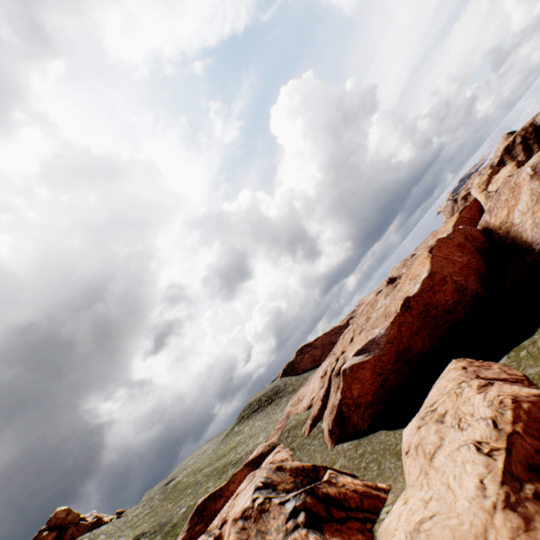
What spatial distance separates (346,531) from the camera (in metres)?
13.9

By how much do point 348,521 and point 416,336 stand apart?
859 inches

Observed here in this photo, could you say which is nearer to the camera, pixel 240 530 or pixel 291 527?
pixel 291 527

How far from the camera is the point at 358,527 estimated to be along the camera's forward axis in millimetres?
14180

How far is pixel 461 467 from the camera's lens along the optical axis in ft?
39.9

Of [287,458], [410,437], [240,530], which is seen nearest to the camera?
[240,530]

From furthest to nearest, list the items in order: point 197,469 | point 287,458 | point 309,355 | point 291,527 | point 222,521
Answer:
point 309,355, point 197,469, point 287,458, point 222,521, point 291,527

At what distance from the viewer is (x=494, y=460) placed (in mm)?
11266

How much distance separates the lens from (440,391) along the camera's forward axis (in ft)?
62.1

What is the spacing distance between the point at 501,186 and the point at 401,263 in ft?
105

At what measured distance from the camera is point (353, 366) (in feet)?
93.3

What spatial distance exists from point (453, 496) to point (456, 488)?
0.32 metres

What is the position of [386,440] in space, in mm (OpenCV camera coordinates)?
(9984, 14703, 23234)

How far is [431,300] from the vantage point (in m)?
31.6

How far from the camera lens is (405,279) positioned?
3862cm

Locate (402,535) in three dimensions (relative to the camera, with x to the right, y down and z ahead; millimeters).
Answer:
(5697, 11448, 11648)

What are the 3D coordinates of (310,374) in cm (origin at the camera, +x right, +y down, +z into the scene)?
(997, 2540, 6581)

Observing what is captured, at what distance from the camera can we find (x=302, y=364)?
7438 cm

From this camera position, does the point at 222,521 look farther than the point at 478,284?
No

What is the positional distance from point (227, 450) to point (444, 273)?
49447 mm

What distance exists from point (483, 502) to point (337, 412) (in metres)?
20.0

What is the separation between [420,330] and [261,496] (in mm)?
24442

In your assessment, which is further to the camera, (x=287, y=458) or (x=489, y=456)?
(x=287, y=458)
